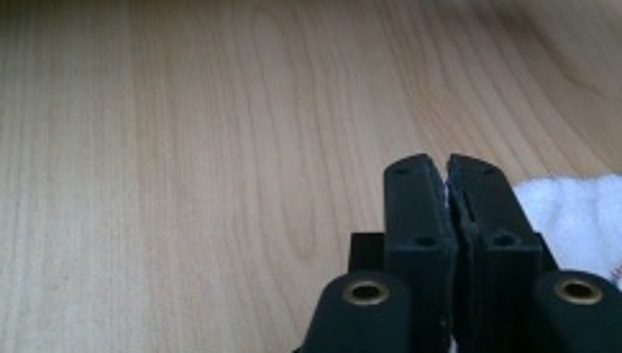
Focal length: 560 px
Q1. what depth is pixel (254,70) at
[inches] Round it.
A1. 8 in

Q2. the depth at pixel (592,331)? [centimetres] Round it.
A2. 6 cm

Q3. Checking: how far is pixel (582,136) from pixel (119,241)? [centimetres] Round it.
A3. 16 cm

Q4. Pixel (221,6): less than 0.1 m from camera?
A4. no

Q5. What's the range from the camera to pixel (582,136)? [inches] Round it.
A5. 8 in

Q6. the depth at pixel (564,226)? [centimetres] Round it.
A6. 17 cm

